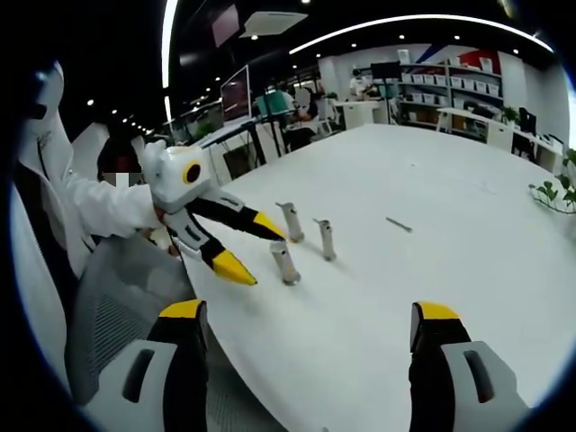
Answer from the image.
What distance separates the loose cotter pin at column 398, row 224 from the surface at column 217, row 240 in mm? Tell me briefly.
Best guess: 272 mm.
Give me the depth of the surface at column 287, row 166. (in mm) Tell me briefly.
627 mm.
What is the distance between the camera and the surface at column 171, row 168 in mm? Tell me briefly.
It's about 165 mm away.
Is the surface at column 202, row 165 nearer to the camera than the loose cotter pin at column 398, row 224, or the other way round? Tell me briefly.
I'd say the surface at column 202, row 165.
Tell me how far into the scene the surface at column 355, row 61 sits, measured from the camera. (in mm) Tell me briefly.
The depth is 4071 mm.
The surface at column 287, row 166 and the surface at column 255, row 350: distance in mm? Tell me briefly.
Around 557 mm.
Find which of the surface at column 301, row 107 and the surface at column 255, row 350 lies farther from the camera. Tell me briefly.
I'd go with the surface at column 301, row 107.
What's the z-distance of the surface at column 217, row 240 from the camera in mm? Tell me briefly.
I'd say 194 mm.
